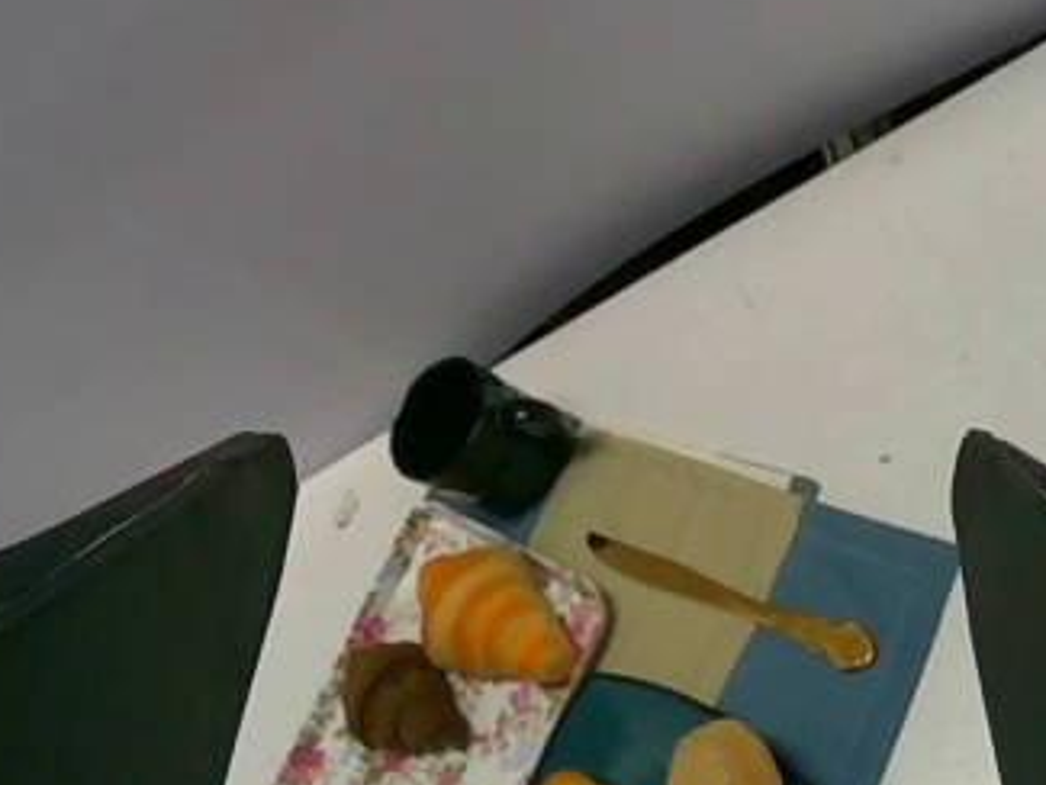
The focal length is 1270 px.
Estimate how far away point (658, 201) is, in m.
0.89
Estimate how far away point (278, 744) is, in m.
0.93
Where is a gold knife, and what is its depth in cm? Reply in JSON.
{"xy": [841, 645], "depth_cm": 68.6}
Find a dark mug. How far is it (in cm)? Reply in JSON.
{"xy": [474, 439], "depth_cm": 81.8}
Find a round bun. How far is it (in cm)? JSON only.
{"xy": [725, 776], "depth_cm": 63.5}
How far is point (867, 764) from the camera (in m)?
0.65
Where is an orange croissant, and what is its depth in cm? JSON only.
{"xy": [490, 628], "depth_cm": 79.2}
